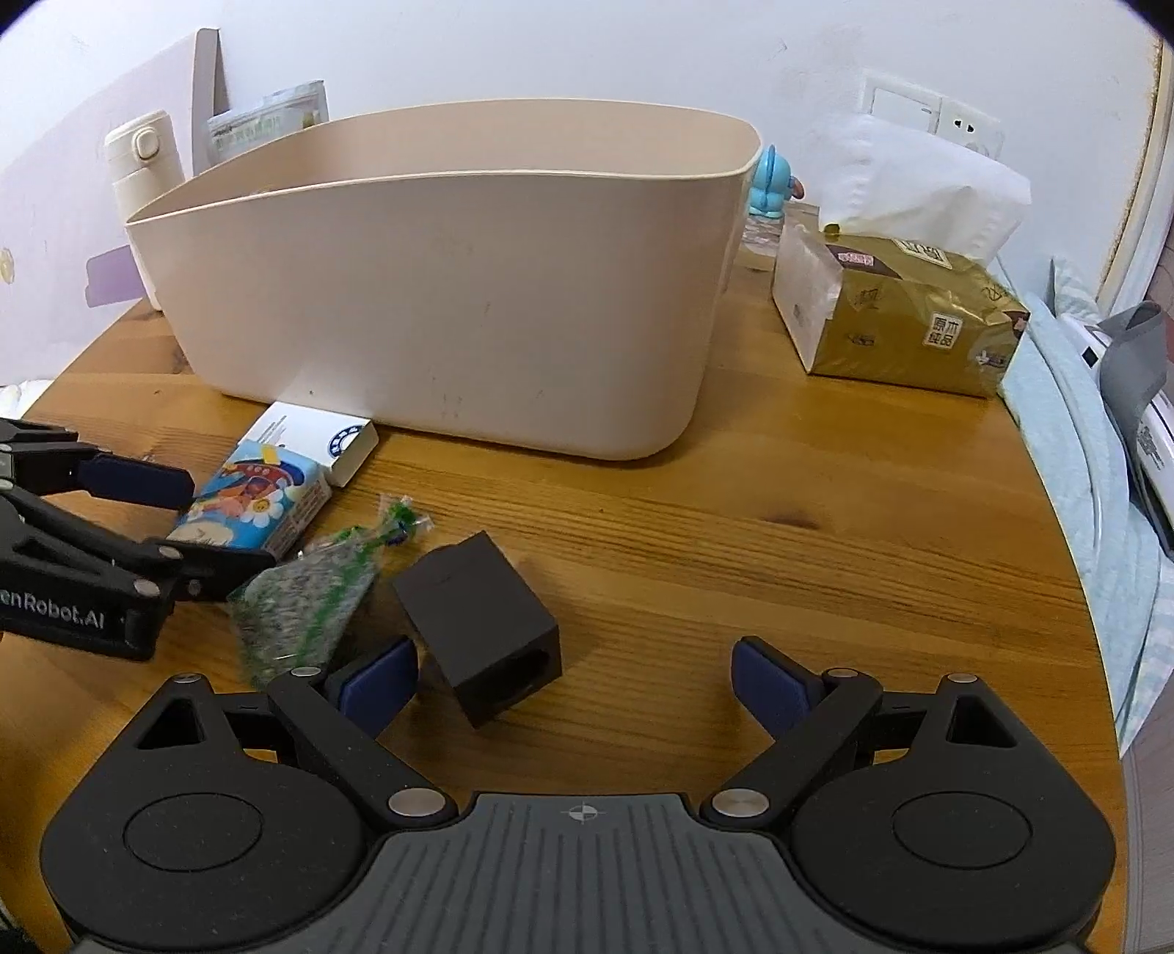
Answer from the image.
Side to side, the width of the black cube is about 3 cm.
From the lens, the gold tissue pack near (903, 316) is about 23 cm away.
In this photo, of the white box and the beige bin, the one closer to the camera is the beige bin.
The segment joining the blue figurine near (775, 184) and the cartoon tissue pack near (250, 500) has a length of 48 cm.
